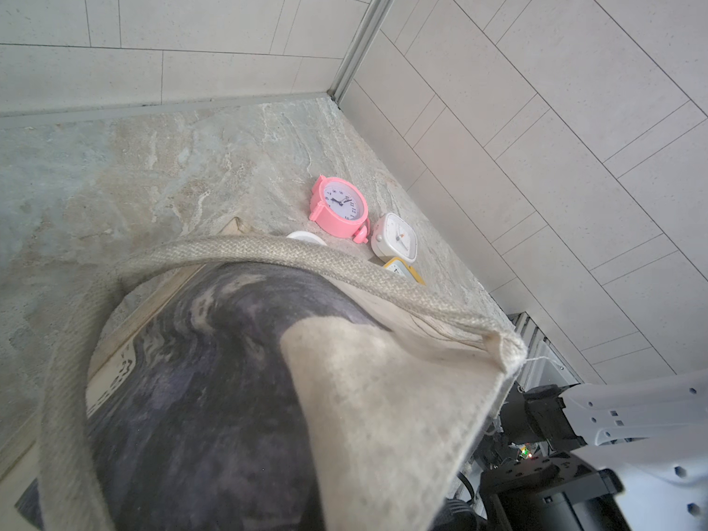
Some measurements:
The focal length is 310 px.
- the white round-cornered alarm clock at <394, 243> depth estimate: 59.2 cm
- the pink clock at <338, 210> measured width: 10.8 cm
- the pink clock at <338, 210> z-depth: 57.0 cm
